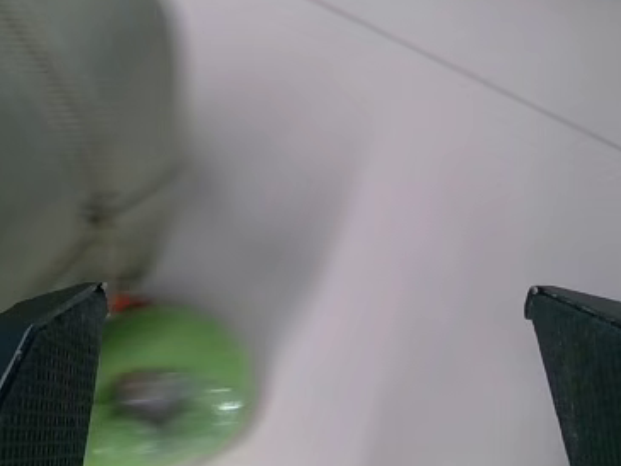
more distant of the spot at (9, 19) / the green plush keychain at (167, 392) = green plush keychain at (167, 392)
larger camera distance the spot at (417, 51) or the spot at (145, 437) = spot at (417, 51)
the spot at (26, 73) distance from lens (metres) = 0.143
